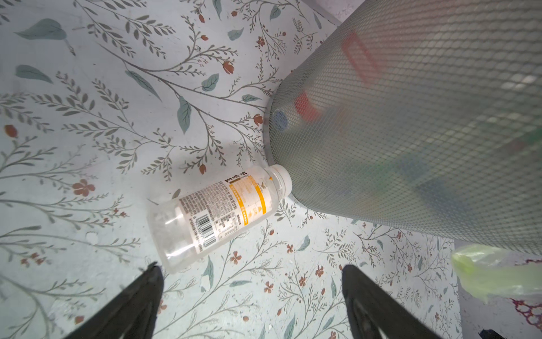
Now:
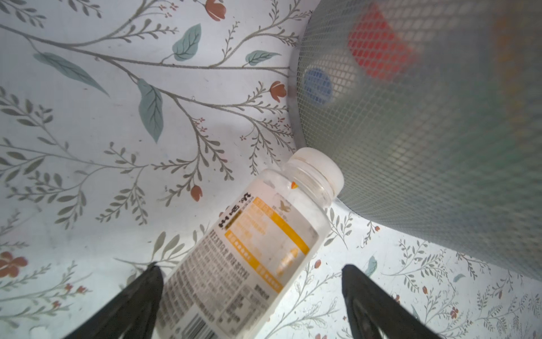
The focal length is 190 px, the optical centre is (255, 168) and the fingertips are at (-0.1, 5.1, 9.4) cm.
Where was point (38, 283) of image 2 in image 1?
[98, 203]
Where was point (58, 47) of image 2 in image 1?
[139, 70]
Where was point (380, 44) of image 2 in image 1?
[306, 106]
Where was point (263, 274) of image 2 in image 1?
[242, 211]
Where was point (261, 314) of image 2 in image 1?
[234, 230]
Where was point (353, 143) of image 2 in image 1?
[295, 154]
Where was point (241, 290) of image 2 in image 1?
[230, 213]
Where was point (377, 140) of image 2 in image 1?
[307, 154]
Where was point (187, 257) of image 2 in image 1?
[202, 189]
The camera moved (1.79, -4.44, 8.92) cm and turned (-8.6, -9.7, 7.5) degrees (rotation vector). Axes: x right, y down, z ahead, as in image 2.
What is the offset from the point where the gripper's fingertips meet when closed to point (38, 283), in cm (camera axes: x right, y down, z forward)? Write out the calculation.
Match in image 1: (98, 203)
Lens distortion: small
Corrected for the turn = (98, 203) rotated by (8.6, 9.7, -7.5) degrees = (152, 188)
Parallax in x = 152 - 38 = 114 px
Pixels from centre = 152 - 255 = -103 px
Depth = (focal length × move right - pixels from centre × move ahead) / parallax = (190 × 1.79 - (-103) × 8.92) / 114 = (340.1 - (-918.76)) / 114 = 1258.86 / 114 = 11.0 cm
Right of the camera ≈ -12.6 cm
Down from the camera ≈ 6.3 cm
From the fingertips = (right, down, depth) - fingertips = (-12.6, 6.3, 11.0) - (-0.1, 5.1, 9.4) = (-12.5, 1.2, 1.6) cm
If I closed now, would that point be between the fingertips? no
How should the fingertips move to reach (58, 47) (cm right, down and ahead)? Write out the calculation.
Match in image 1: (139, 70)
Lens distortion: small
Corrected for the turn = (139, 70) rotated by (8.6, 9.7, -7.5) degrees = (159, 57)
Parallax in x = 159 - 58 = 101 px
Pixels from centre = 159 - 255 = -96 px
Depth = (focal length × move right - pixels from centre × move ahead) / parallax = (190 × 1.79 - (-96) × 8.92) / 101 = (340.1 - (-856.32)) / 101 = 1196.42 / 101 = 11.8 cm
Right of the camera ≈ -12.2 cm
Down from the camera ≈ -7.0 cm
From the fingertips = (right, down, depth) - fingertips = (-12.2, -7.0, 11.8) - (-0.1, 5.1, 9.4) = (-12.1, -12.1, 2.4) cm
If I closed now, would that point be between the fingertips? no
